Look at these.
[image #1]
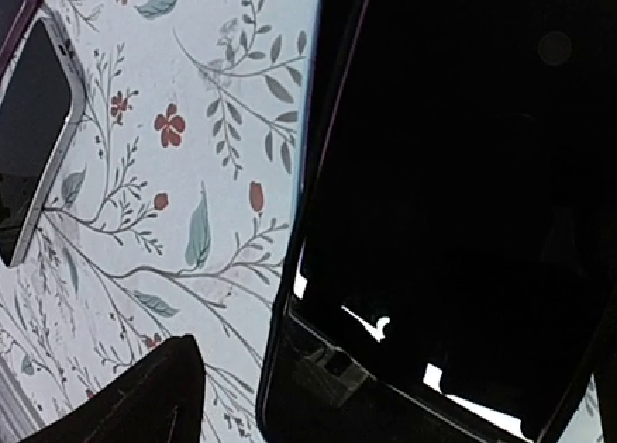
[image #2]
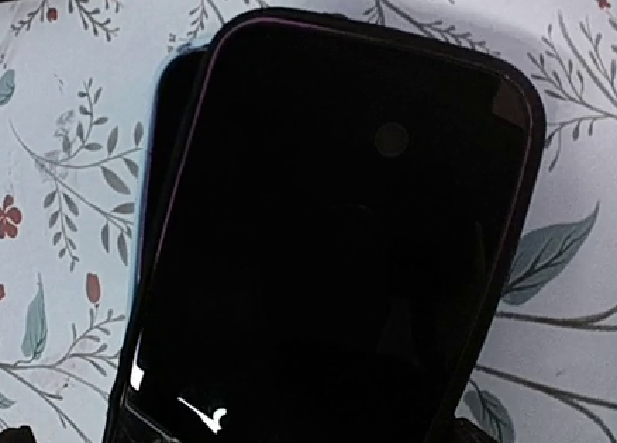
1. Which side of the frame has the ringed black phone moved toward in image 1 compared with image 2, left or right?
right
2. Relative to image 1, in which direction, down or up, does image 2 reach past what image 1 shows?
up
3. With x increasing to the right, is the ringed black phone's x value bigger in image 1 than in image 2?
yes
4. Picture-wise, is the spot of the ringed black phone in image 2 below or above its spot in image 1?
below
